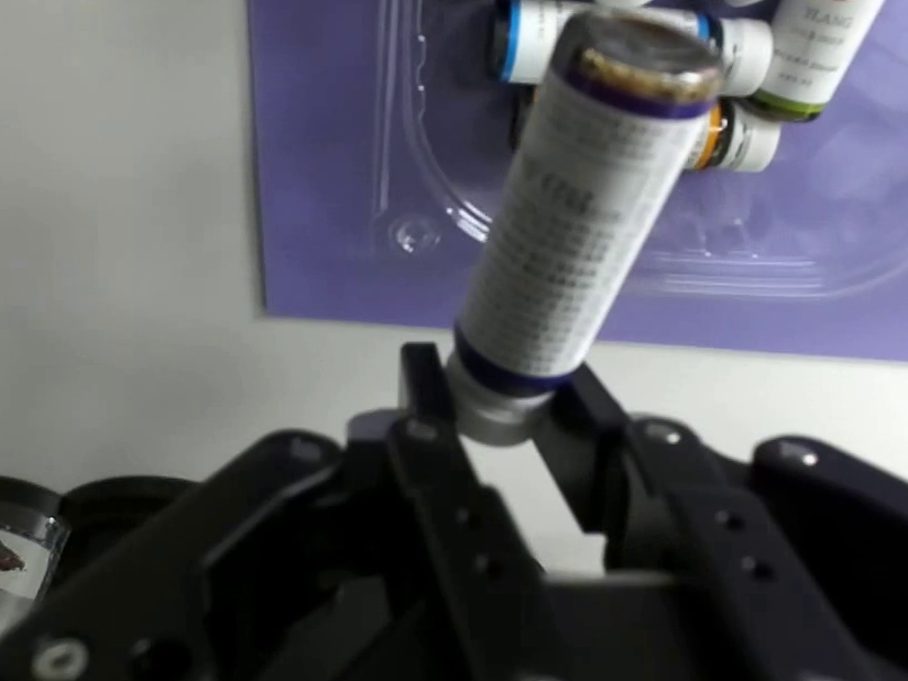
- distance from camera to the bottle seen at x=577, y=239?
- Roughly 12.7 cm.
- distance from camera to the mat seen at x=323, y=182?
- Roughly 29.3 cm.
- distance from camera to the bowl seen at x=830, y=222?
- Roughly 28.3 cm.
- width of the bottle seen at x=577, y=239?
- 2.3 cm
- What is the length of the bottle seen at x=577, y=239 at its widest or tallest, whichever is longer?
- 8.1 cm end to end.
